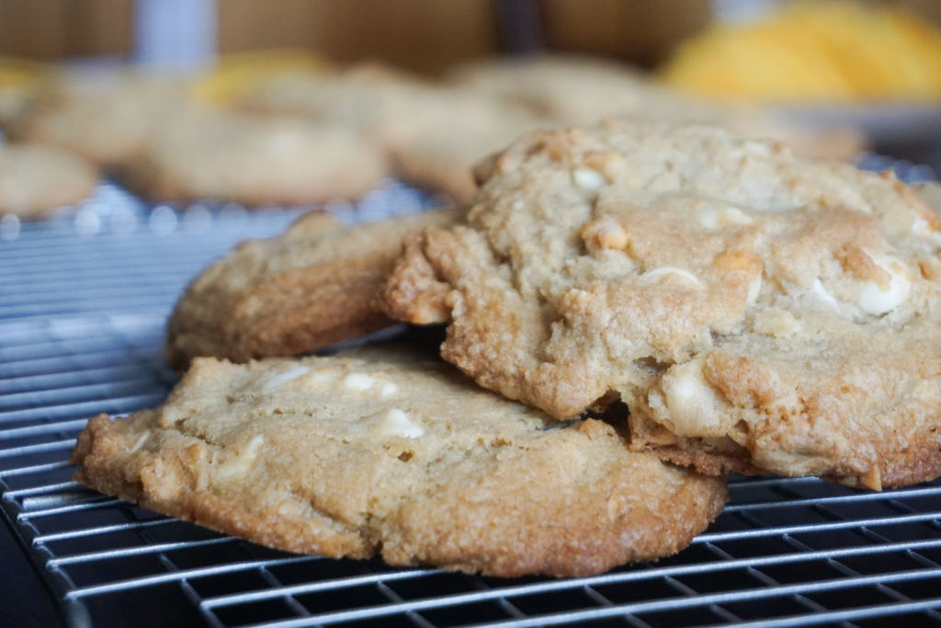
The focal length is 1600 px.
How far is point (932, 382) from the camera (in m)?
0.208
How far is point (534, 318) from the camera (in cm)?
21.5
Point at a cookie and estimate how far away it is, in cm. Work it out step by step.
Position in the image: (396, 471)
Edges: (81, 433), (720, 508)
Span in pixels = √((720 - 81)² + (508 - 433)²) = 643 px
Real span ≈ 8.2 cm
Distance from the camera = focal length · real span / span in pixels = 1600 · 8.2 / 643 = 20.4 cm
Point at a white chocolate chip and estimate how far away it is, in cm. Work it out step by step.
Position in the image: (693, 402)
Edges: (672, 366), (712, 435)
Span in pixels = √((712 - 672)² + (435 - 366)²) = 80 px
Real span ≈ 1.0 cm
Distance from the camera = focal length · real span / span in pixels = 1600 · 1.0 / 80 = 20.0 cm
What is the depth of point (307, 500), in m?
0.199
